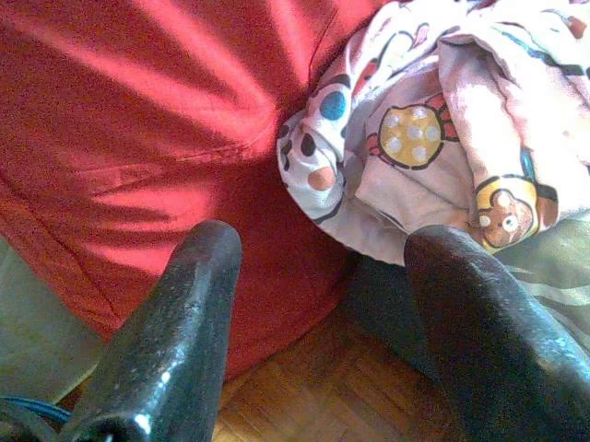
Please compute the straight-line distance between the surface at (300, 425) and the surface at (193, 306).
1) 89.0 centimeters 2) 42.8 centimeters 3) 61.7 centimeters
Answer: 3)
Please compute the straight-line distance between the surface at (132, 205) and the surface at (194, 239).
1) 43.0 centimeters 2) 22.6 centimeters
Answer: 2)
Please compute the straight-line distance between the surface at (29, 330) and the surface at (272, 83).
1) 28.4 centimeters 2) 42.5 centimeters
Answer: 2)
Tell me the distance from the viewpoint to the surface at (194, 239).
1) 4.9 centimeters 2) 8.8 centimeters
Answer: 2)
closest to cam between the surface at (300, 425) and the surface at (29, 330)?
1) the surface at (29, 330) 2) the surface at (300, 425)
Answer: 1)
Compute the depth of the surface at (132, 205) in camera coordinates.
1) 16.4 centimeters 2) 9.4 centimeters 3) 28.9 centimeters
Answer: 3)
